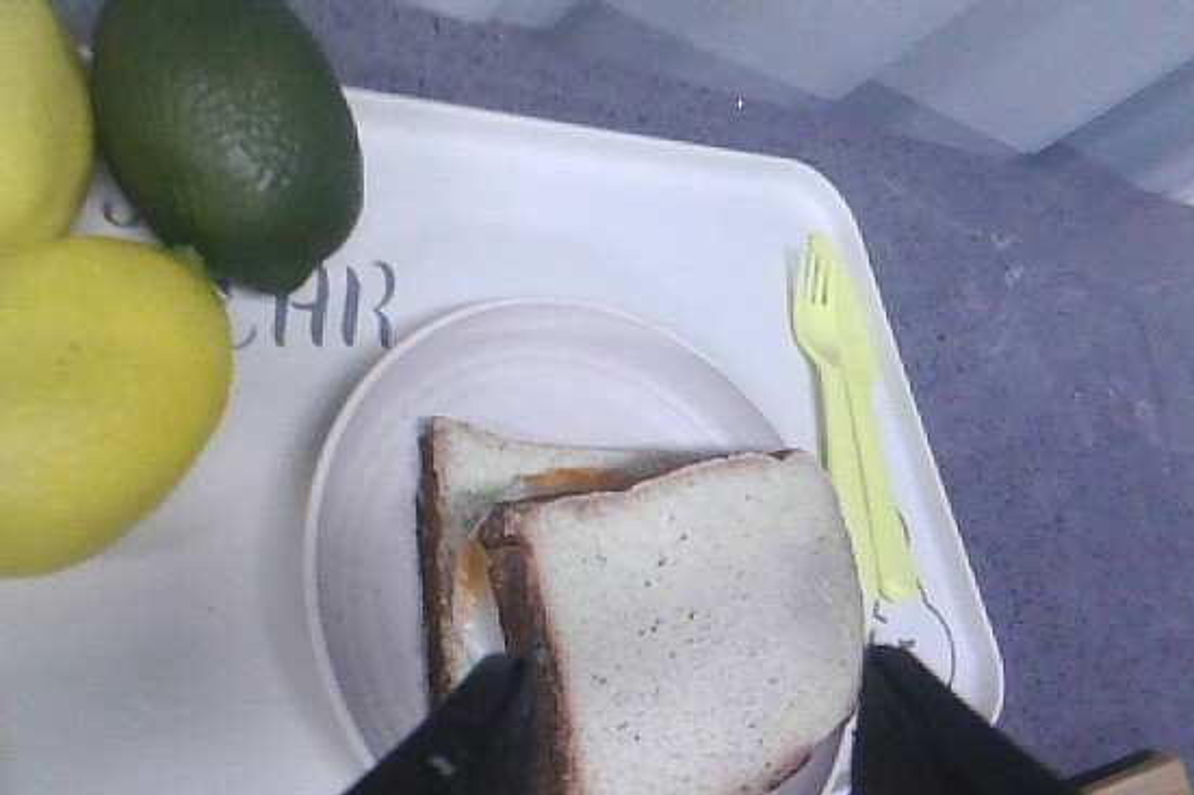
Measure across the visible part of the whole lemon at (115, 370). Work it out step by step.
True size: about 6.9 cm
Opposite edges: (115, 239), (115, 538)
Size in pixels = 538 - 239 = 299 px
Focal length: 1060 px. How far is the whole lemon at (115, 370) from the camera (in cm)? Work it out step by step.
Distance = focal length * true size / size in pixels = 1060 * 6.9 / 299 = 24.5 cm
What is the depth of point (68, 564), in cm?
24.6
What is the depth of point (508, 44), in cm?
43.0
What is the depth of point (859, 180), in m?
0.547
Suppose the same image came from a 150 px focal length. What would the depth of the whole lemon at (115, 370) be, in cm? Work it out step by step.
Distance = focal length * true size / size in pixels = 150 * 6.9 / 299 = 3.5 cm
